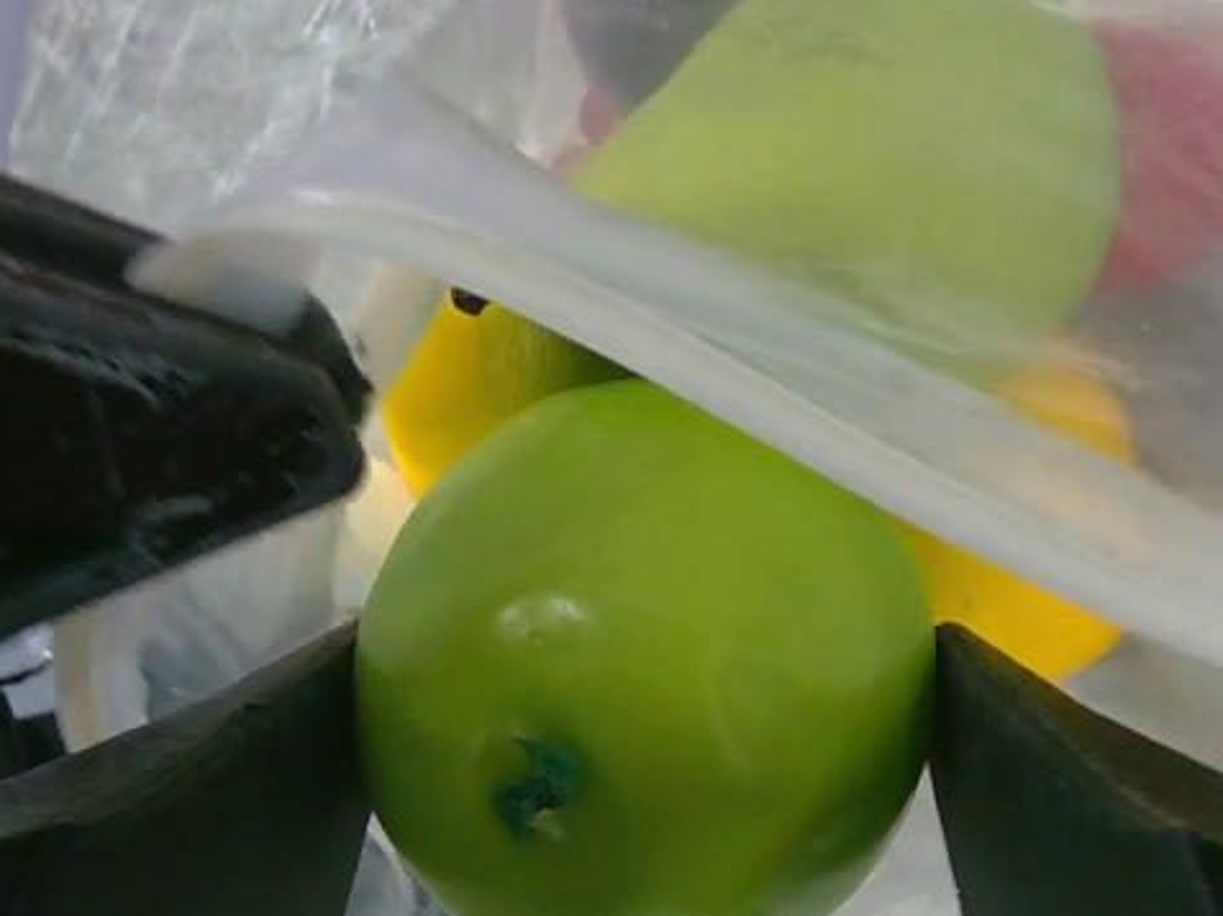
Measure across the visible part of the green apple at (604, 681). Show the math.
True size ≈ 6.7 cm
Edge pixels: (387, 560), (885, 837)
Size in pixels = √((885 - 387)² + (837 - 560)²) = 570 px
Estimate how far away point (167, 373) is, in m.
0.071
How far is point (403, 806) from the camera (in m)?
0.115
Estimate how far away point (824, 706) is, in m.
0.110
